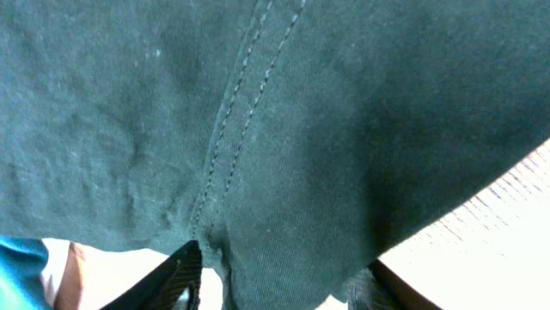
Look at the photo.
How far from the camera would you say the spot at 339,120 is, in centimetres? 8.9
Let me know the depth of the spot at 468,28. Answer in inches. 3.3
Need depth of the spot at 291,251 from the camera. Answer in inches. 3.5
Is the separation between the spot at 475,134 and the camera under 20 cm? Yes
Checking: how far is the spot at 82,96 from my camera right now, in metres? 0.098
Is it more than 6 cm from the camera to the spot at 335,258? Yes
